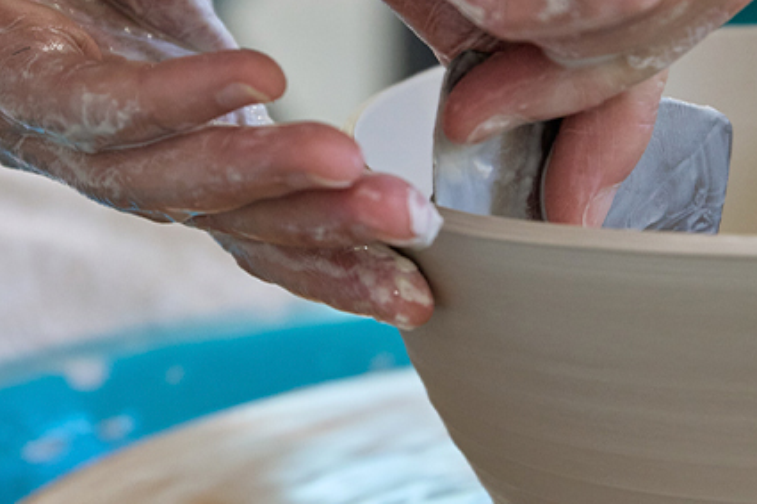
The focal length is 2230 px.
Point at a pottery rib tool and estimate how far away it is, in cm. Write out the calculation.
Location: (636, 205)
Endpoints: (433, 159), (725, 177)
Apparent size = √((725 − 433)² + (177 − 159)²) = 293 px
Physical size ≈ 7.5 cm
Distance from the camera = focal length × physical size ÷ apparent size = 2230 × 7.5 ÷ 293 = 57.1 cm
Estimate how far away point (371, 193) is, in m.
0.46
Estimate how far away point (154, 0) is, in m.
0.62
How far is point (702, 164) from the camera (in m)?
0.59
